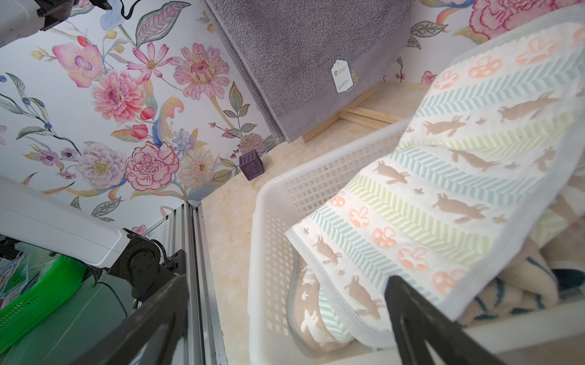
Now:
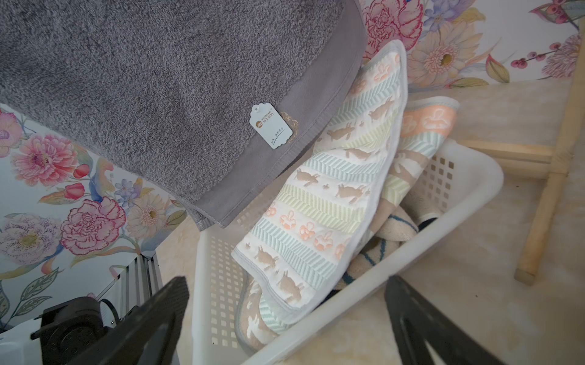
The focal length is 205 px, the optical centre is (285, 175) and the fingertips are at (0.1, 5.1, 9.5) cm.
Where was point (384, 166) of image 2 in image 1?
[542, 193]
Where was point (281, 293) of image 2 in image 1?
[350, 301]
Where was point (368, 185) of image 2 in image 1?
[497, 208]
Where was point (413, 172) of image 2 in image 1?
[576, 207]
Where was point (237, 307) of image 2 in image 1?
[288, 292]
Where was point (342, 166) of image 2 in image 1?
[444, 170]
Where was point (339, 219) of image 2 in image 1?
[436, 237]
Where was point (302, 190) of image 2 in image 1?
[382, 187]
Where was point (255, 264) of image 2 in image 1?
[312, 253]
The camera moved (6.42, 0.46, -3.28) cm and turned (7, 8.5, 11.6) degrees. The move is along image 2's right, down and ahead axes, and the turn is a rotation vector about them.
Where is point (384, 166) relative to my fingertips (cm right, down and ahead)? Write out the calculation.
Same point in image 1: (542, 193)
Lens distortion: small
Corrected for the turn = (542, 193) rotated by (-7, -8.5, -11.6) degrees = (477, 172)
Parallax in x = 477 - 384 = 93 px
Pixels from centre = 477 - 285 = 192 px
Depth = (focal length × move right - pixels from centre × move ahead) / parallax = (205 × 6.42 - 192 × (-3.28)) / 93 = (1316.1 - (-629.76)) / 93 = 1945.86 / 93 = 20.9 cm
Right of the camera = (x - centre x) × depth / focal length = (384 - 285) × 20.9 / 205 = 10.1 cm
Down from the camera = (y - centre y) × depth / focal length = (166 - 175) × 20.9 / 205 = -0.9 cm
Offset = (right, down, depth) - fingertips = (10.1, -0.9, 20.9) - (0.1, 5.1, 9.5) = (10.0, -6.0, 11.4) cm
Is that point where the fingertips would close? no
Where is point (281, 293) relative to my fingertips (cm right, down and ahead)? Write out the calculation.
Same point in image 1: (350, 301)
Lens distortion: small
Corrected for the turn = (350, 301) rotated by (-7, -8.5, -11.6) degrees = (349, 318)
Parallax in x = 349 - 281 = 68 px
Pixels from centre = 349 - 285 = 64 px
Depth = (focal length × move right - pixels from centre × move ahead) / parallax = (205 × 6.42 - 64 × (-3.28)) / 68 = (1316.1 - (-209.92)) / 68 = 1526.02 / 68 = 22.4 cm
Right of the camera ≈ -0.4 cm
Down from the camera ≈ 12.1 cm
Offset = (right, down, depth) - fingertips = (-0.4, 12.1, 22.4) - (0.1, 5.1, 9.5) = (-0.5, 7.0, 12.9) cm
Is that point where the fingertips would close? no
